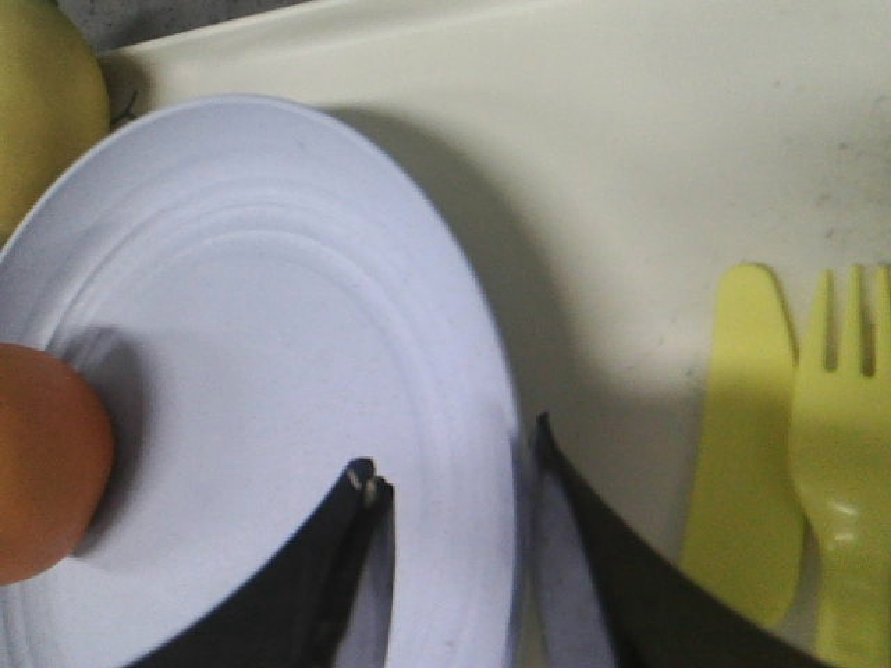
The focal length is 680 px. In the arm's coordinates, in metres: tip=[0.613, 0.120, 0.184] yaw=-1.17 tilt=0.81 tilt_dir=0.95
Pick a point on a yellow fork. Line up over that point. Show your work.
Yellow fork: pixel (840, 430)
Spot straight below the gripper: (526, 509)
Error right in the image ≈ 0.058 m
Error up in the image ≈ 0.013 m
Image right, in the arm's axes = (cos(yaw), sin(yaw)) = (cos(-1.17), sin(-1.17)) = (0.390, -0.921)
Image up, in the arm's axes = (-sin(yaw), cos(yaw)) = (0.921, 0.390)
Move = error right × image right + error up × image up = 0.058 × (0.390, -0.921) + 0.013 × (0.921, 0.390) = (0.035, -0.048) m
Goal = tip + move = (0.613, 0.120) + (0.035, -0.048) = (0.648, 0.072) m
Length of the move = √(0.035² + (-0.048)²) = 0.059 m
Already lined up (within 0.02 m)? 0.059 ≥ 0.02, so no
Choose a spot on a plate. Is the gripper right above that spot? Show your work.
Plate: pixel (267, 305)
Spot straight below the gripper: (526, 509)
Error right in the image ≈ -0.083 m
Error up in the image ≈ 0.061 m
Image right, in the arm's axes = (cos(yaw), sin(yaw)) = (cos(-1.17), sin(-1.17)) = (0.390, -0.921)
Image up, in the arm's axes = (-sin(yaw), cos(yaw)) = (0.921, 0.390)
Move = error right × image right + error up × image up = -0.083 × (0.390, -0.921) + 0.061 × (0.921, 0.390) = (0.024, 0.100) m
Goal = tip + move = (0.613, 0.120) + (0.024, 0.100) = (0.637, 0.220) m
Length of the move = √(0.024² + 0.100²) = 0.103 m
Lined up (within 0.02 m)? 0.103 ≥ 0.02, so no
